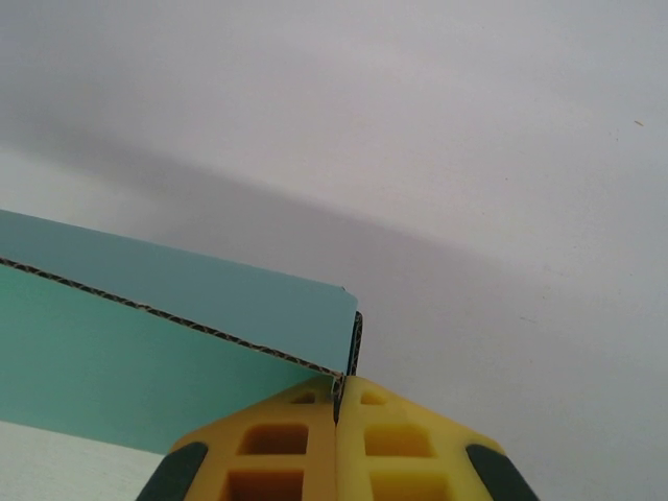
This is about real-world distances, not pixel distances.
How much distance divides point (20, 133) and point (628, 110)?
0.39m

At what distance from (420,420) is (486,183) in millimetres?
201

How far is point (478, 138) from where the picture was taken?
0.26 metres

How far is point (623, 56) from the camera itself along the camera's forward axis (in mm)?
289

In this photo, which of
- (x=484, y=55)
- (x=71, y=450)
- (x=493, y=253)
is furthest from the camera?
(x=484, y=55)

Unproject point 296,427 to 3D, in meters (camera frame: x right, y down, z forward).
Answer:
(-0.007, 0.031, 0.072)

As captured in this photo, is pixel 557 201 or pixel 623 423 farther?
pixel 557 201

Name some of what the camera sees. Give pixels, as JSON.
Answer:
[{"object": "teal wall", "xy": [157, 354]}]

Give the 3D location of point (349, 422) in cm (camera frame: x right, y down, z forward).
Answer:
(0.2, 3.0, 7.2)

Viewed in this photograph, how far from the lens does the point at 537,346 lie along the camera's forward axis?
0.21 meters

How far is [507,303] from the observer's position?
0.22 m

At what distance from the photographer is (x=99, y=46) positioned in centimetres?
27.9

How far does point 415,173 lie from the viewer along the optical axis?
24.6 centimetres

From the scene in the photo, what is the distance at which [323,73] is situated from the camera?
275mm

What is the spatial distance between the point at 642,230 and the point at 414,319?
14.8 cm

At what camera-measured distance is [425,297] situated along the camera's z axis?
217 mm

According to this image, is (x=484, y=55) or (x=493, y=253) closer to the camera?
(x=493, y=253)

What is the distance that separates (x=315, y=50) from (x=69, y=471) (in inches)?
11.02
